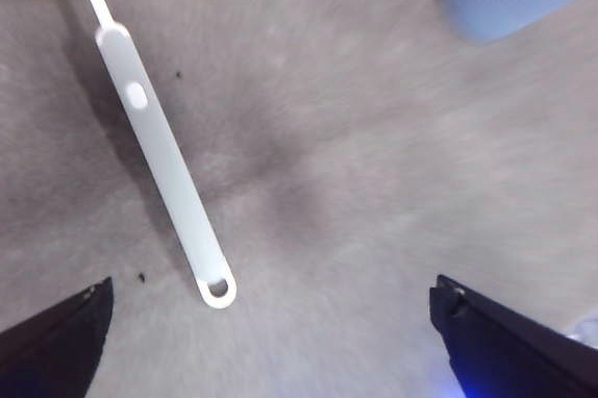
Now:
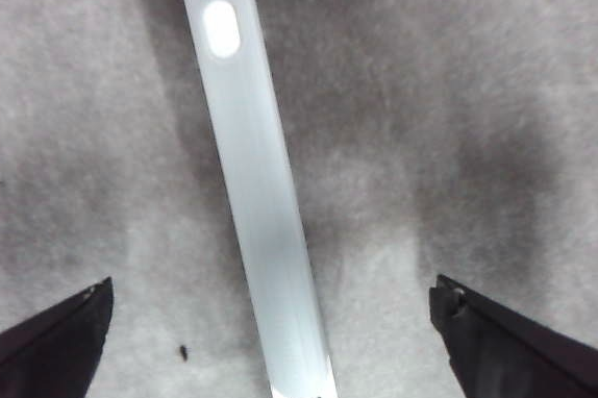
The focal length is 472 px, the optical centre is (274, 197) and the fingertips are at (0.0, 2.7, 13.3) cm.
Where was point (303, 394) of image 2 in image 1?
[214, 276]
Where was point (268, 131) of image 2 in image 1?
[169, 142]
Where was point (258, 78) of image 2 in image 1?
[160, 117]
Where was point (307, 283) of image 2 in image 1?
[206, 218]
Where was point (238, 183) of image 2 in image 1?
[160, 170]
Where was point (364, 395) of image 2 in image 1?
[248, 279]
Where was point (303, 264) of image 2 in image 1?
[201, 208]
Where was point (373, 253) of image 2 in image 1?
[237, 200]
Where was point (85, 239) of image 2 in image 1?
[70, 221]
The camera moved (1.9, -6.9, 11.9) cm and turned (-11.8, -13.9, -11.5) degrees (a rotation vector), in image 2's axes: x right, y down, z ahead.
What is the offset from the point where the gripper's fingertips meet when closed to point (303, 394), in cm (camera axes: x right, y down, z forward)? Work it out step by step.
Match in image 1: (214, 276)
Lens distortion: small
Without the rotation = (214, 276) rotated by (11.8, 13.9, 11.5) degrees = (324, 176)
Parallax in y = 176 - 394 = -218 px
Pixels from centre = 176 - 197 = -21 px
Depth = (focal length * move down - pixels from centre * move ahead) / parallax = (472 * (-6.9) - (-21) * 11.9) / (-218) = (-3256.8 - (-249.9)) / (-218) = -3006.9 / (-218) = 13.8 cm
Right of the camera = (x - centre x) * depth / focal length = (303 - 274) * 13.8 / 472 = 0.8 cm
Down from the camera = (y - centre y) * depth / focal length = (394 - 197) * 13.8 / 472 = 5.8 cm
From the fingertips = (right, down, depth) - fingertips = (0.8, 5.8, 13.8) - (0.0, 2.7, 13.3) = (0.8, 3.1, 0.5) cm
Between the fingers? no
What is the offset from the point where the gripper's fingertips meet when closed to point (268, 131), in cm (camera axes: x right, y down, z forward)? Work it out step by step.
Match in image 1: (169, 142)
Lens distortion: small
Without the rotation = (169, 142) rotated by (11.8, 13.9, 11.5) degrees = (306, 33)
Parallax in y = 33 - 131 = -98 px
Pixels from centre = 33 - 197 = -164 px
Depth = (focal length * move down - pixels from centre * move ahead) / parallax = (472 * (-6.9) - (-164) * 11.9) / (-98) = (-3256.8 - (-1951.6)) / (-98) = -1305.2 / (-98) = 13.3 cm
Right of the camera = (x - centre x) * depth / focal length = (268 - 274) * 13.3 / 472 = -0.2 cm
Down from the camera = (y - centre y) * depth / focal length = (131 - 197) * 13.3 / 472 = -1.9 cm
From the fingertips = (right, down, depth) - fingertips = (-0.2, -1.9, 13.3) - (0.0, 2.7, 13.3) = (-0.2, -4.6, 0.0) cm
Between the fingers? no
